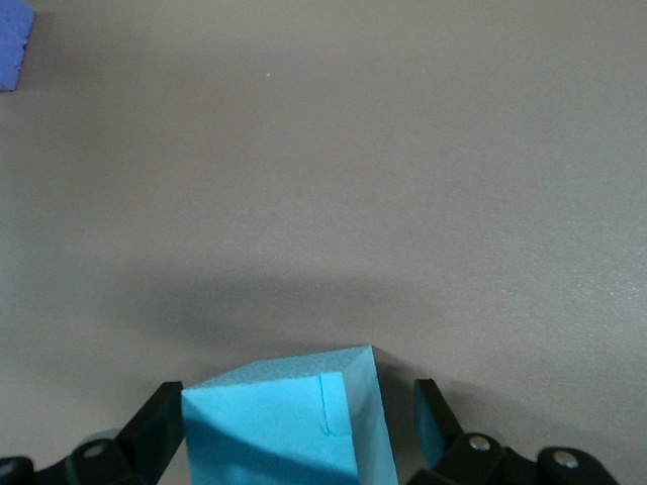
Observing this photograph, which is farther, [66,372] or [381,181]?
[66,372]

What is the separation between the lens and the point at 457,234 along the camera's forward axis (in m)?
0.172

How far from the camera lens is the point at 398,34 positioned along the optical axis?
0.191 metres

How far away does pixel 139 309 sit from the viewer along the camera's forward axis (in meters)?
0.214

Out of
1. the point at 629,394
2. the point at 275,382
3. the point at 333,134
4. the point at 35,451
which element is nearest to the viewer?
the point at 275,382

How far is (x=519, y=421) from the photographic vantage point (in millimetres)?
157

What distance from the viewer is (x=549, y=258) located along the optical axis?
161 millimetres

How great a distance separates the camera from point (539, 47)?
17.2 cm

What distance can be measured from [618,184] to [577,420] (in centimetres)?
9.6

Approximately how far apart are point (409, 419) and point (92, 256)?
195 mm

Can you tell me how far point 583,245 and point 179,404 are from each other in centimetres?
17.0

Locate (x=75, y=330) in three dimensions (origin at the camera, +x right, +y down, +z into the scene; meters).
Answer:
(-0.145, 0.050, 0.224)

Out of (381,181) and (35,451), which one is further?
(35,451)

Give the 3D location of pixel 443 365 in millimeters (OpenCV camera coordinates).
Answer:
(50, 52, 167)

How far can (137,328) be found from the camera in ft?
0.697

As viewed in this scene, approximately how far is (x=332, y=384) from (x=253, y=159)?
0.421ft

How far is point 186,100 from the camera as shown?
0.729 feet
